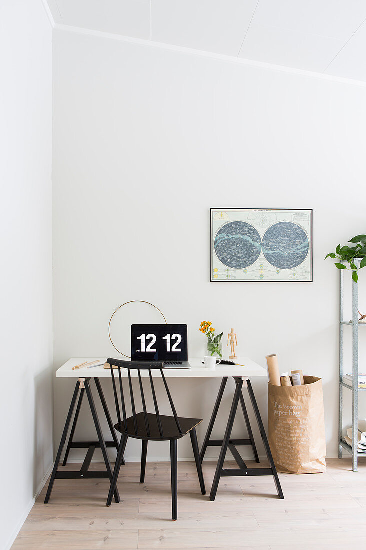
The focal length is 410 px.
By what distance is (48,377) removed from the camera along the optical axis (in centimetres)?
266

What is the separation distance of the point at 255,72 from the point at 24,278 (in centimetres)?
214

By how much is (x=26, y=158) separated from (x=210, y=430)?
2.03m

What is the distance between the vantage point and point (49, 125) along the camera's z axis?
8.96 feet

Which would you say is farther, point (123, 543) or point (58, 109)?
point (58, 109)

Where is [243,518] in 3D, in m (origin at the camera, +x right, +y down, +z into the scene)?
(0.32, 1.27, 2.13)

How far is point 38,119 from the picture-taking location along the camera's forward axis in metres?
2.46

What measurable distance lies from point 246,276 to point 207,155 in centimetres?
90

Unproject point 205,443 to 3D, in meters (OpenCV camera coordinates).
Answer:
(0.15, 1.12, 2.71)

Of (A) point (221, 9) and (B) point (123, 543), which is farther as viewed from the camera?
(A) point (221, 9)

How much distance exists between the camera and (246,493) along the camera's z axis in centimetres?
240

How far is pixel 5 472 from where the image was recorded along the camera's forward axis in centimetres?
186

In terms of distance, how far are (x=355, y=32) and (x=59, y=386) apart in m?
2.96

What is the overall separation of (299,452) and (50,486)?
59.5 inches

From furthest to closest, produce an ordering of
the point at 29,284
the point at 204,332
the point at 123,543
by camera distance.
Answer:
the point at 204,332
the point at 29,284
the point at 123,543

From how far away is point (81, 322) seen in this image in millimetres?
2799

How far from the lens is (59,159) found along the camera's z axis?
2.80 metres

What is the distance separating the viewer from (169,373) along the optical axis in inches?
94.3

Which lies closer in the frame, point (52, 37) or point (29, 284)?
point (29, 284)

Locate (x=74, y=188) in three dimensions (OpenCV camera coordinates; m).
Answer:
(-0.75, -0.60, 2.81)

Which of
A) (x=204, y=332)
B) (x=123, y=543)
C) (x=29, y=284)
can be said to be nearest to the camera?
(x=123, y=543)

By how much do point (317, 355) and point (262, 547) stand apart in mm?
1368

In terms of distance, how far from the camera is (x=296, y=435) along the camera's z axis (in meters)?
2.56
